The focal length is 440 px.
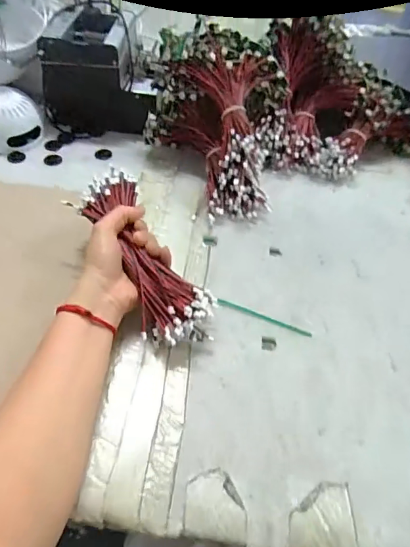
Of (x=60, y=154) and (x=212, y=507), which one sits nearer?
(x=212, y=507)

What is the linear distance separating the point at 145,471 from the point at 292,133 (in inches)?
20.05

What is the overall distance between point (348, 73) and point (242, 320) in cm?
42.5

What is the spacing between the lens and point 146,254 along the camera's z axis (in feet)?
1.503

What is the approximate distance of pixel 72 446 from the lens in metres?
0.360

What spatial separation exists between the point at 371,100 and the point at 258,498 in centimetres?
59.4

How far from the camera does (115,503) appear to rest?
0.377m

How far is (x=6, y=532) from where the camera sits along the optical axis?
0.311 metres

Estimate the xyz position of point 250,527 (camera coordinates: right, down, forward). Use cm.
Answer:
(3.9, 21.7, 37.6)

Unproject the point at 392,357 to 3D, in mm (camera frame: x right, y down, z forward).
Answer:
(211, 95, 494)

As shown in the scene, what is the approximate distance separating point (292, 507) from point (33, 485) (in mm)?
218

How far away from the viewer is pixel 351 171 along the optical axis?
671mm

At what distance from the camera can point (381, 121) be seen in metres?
0.687

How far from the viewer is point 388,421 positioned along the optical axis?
1.453 feet

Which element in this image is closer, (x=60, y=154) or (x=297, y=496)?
(x=297, y=496)

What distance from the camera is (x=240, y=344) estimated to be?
48.7 centimetres

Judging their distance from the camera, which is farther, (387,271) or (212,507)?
(387,271)

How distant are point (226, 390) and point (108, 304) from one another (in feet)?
0.488

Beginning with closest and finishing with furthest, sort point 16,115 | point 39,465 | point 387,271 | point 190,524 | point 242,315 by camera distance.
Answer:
1. point 39,465
2. point 190,524
3. point 242,315
4. point 387,271
5. point 16,115

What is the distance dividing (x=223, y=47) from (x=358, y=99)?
0.762ft

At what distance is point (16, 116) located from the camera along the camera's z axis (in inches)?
25.07

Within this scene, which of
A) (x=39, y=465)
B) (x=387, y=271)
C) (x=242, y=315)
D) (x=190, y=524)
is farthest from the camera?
(x=387, y=271)

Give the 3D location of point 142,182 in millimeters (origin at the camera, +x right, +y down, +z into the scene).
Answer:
(-88, -129, 621)
